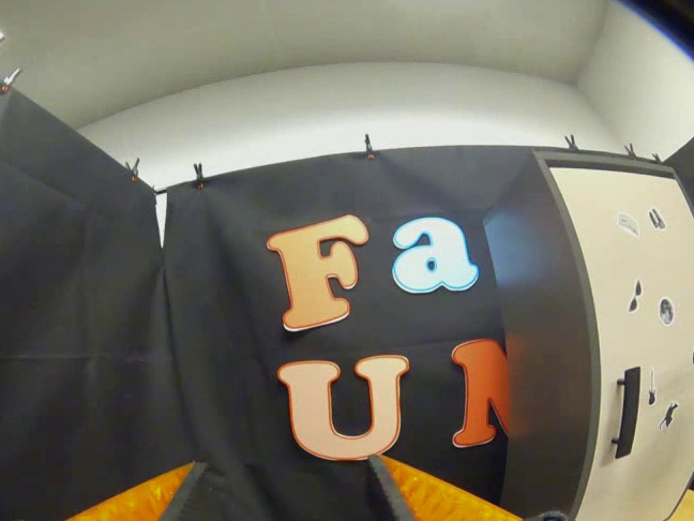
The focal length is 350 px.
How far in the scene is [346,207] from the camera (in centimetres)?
106.7

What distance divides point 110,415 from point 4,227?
1.848ft

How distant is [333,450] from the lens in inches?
31.19

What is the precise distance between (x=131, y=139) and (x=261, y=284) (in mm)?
1622

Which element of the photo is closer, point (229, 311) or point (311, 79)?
point (229, 311)

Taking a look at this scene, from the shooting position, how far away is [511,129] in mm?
1604

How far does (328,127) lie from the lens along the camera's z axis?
1683mm

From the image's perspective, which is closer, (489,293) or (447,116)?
(489,293)

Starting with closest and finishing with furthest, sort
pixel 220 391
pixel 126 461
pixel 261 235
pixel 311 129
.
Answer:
1. pixel 126 461
2. pixel 220 391
3. pixel 261 235
4. pixel 311 129

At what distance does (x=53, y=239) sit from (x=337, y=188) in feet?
2.787

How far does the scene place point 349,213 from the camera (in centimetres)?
105.6

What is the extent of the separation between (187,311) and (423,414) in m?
0.762

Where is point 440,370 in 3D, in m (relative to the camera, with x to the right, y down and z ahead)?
(0.255, 0.312, 0.832)

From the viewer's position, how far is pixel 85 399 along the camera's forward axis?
53.8 cm

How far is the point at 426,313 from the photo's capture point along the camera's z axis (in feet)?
2.956

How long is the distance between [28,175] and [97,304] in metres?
0.425

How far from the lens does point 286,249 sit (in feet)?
3.311

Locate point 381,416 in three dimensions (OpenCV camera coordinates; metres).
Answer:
(0.106, 0.454, 0.810)

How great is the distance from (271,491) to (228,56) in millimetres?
2521

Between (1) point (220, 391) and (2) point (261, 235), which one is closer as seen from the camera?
(1) point (220, 391)

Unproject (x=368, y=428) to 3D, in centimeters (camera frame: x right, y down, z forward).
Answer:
(7.5, 49.8, 81.1)

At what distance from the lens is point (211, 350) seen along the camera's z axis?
0.912 m

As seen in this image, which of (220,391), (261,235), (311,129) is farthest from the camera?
(311,129)
